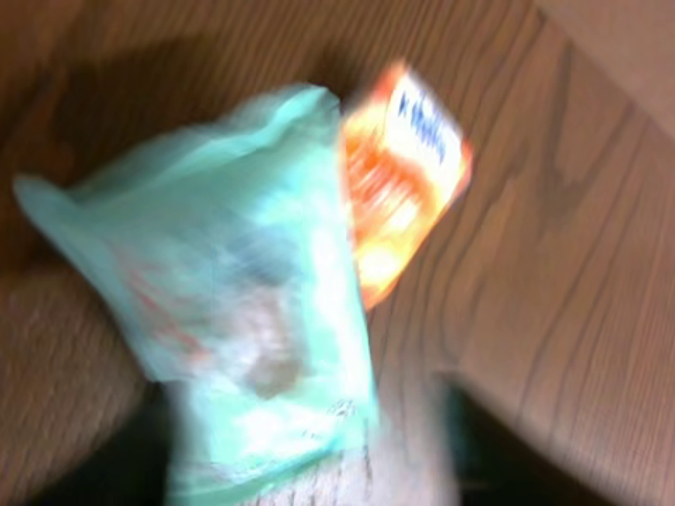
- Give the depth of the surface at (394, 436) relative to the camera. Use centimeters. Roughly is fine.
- approx. 20 centimeters
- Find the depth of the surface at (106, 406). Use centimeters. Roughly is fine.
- approx. 14 centimeters
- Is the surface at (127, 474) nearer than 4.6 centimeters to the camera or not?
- no
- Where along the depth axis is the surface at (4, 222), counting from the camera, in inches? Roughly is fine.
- approx. 5 inches
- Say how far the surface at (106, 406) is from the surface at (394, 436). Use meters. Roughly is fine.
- approx. 0.12 meters
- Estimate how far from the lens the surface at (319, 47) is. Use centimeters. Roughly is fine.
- approx. 19 centimeters
